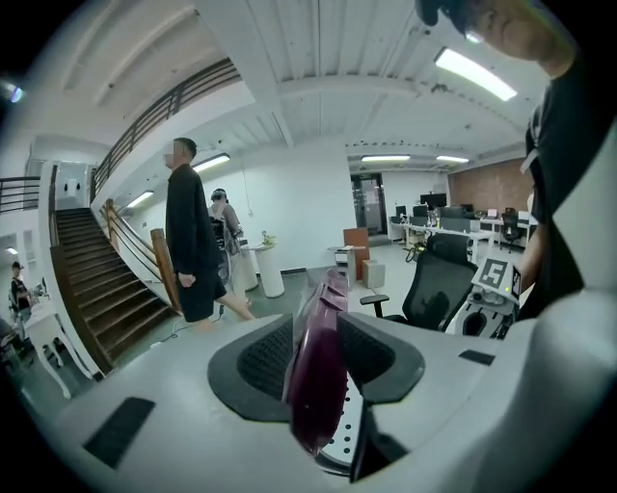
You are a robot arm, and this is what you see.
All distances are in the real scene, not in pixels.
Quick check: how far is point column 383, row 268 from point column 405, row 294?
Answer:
0.55 m
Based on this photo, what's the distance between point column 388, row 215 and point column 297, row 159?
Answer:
3.90 m
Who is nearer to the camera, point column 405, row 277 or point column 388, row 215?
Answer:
Point column 405, row 277
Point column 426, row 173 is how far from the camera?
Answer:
4.41 m
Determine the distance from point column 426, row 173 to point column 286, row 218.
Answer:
5.63 m
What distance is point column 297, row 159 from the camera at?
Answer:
2.42 m
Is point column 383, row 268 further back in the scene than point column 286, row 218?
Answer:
No
